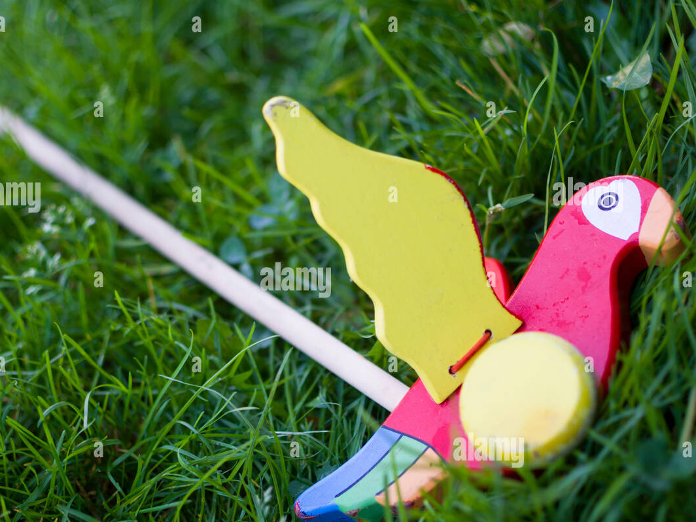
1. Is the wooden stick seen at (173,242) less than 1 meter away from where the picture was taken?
yep
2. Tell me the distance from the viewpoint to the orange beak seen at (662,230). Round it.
Maybe 0.35 meters.
